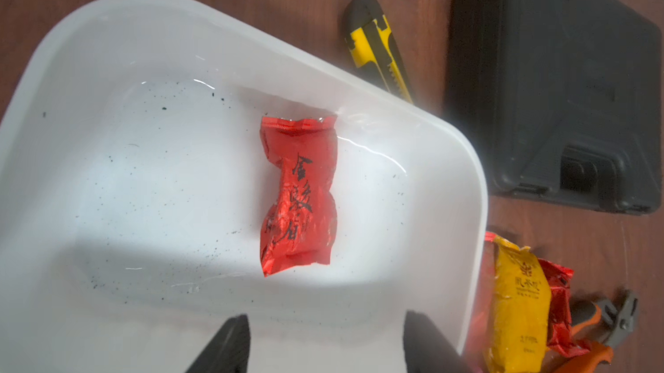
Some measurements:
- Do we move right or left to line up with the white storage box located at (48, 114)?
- Left.
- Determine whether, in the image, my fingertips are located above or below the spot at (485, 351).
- Above.
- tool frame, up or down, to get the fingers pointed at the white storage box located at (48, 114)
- Up.
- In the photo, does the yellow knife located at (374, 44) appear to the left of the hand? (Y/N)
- N.
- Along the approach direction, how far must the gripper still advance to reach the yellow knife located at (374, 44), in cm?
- 18 cm.
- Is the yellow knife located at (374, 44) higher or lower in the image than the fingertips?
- Higher.
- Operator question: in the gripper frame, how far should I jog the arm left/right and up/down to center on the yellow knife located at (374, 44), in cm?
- 4 cm right, 6 cm up.
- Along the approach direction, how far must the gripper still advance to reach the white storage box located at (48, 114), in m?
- 0.06 m.
